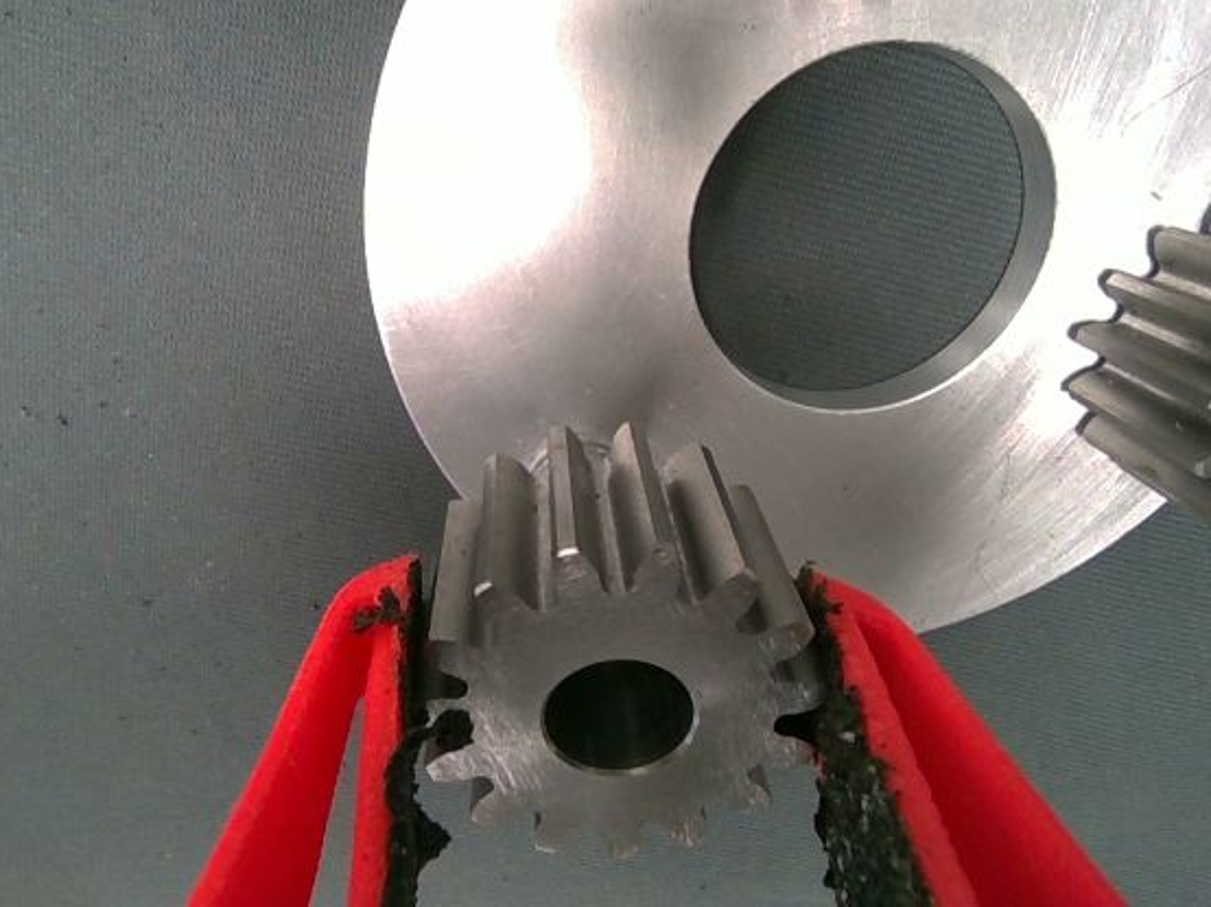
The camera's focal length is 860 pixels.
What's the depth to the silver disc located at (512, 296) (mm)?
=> 117 millimetres
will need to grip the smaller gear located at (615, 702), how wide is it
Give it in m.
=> 0.035 metres
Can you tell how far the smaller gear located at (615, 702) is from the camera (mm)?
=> 89 millimetres
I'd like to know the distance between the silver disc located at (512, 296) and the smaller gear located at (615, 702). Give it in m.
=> 0.055 metres
